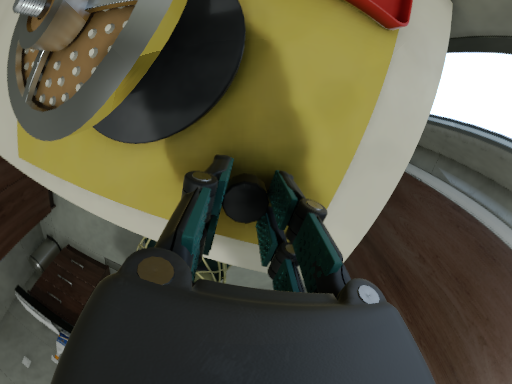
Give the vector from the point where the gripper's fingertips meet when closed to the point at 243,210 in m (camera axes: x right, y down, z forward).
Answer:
(-0.002, 0.003, 0.005)

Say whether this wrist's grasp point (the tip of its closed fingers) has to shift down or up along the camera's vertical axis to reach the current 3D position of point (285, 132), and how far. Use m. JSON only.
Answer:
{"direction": "up", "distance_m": 0.052}

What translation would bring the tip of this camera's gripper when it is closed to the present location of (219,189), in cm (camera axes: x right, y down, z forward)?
(-1.1, -1.1, -3.6)

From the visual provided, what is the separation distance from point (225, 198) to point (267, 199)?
0.093ft

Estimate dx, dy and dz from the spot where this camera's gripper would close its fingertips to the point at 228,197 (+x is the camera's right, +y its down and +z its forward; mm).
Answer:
(-11, -6, 0)

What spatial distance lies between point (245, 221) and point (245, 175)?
3.3 centimetres

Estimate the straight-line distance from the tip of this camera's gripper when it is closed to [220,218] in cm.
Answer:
4.2

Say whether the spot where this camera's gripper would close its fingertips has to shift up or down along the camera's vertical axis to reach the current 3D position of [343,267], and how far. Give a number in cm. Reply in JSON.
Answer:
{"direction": "down", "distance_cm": 1.8}

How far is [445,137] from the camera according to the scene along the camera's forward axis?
0.492 m

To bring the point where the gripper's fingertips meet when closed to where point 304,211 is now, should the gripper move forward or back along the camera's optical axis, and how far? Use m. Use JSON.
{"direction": "back", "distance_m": 0.038}

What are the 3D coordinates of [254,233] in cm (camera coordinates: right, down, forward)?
(-0.1, 3.7, 17.0)

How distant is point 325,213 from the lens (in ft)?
0.296

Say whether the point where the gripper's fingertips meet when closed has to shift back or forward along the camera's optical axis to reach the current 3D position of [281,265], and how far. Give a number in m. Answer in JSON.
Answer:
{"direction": "back", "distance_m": 0.028}

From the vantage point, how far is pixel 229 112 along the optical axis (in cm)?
12.6

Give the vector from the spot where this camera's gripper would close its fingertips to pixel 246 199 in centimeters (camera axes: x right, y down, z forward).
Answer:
(0.0, -0.5, 0.2)

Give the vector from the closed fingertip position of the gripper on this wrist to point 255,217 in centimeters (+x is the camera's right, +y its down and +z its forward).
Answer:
(0.7, 0.8, 0.8)

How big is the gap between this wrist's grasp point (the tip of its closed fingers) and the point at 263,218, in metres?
0.018

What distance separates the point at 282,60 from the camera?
0.366 feet

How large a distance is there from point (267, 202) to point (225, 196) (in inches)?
1.13

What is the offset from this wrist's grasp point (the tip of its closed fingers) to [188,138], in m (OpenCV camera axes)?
(-0.042, -0.048, 0.003)
